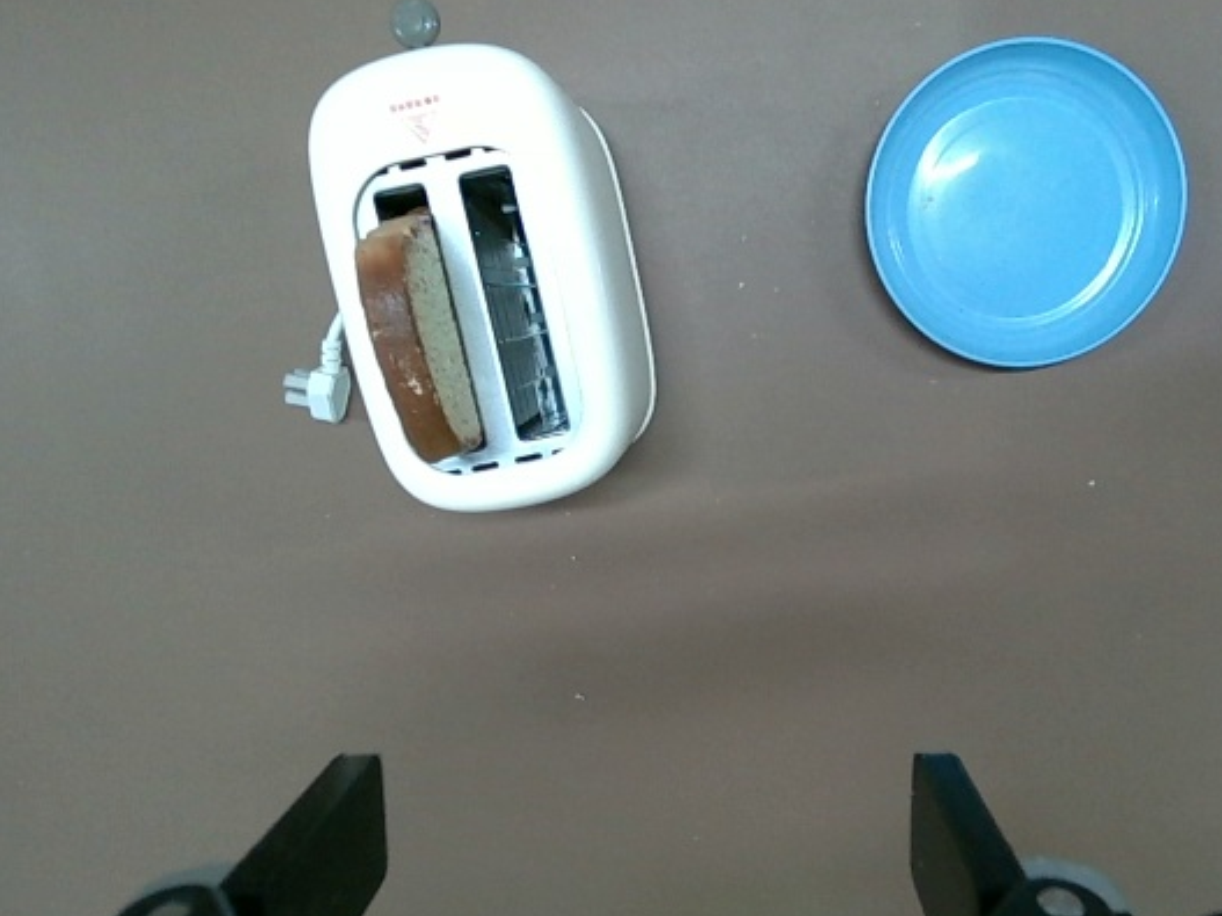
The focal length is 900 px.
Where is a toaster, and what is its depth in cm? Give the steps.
Position in the image: (590, 263)
Edges: (461, 45), (504, 509)
Apparent span = sqrt((504 - 461)^2 + (509 - 45)^2) = 466 px
True span ≈ 21.8 cm
Distance from the camera = focal length * true span / apparent span = 900 * 21.8 / 466 = 42.1 cm
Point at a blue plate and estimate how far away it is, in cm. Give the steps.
Position in the image: (1026, 200)
Edges: (907, 321), (1143, 85)
Apparent span = sqrt((1143 - 907)^2 + (321 - 85)^2) = 334 px
True span ≈ 19.9 cm
Distance from the camera = focal length * true span / apparent span = 900 * 19.9 / 334 = 53.6 cm
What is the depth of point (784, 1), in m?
0.556
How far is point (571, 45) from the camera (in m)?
0.561
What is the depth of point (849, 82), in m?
0.563
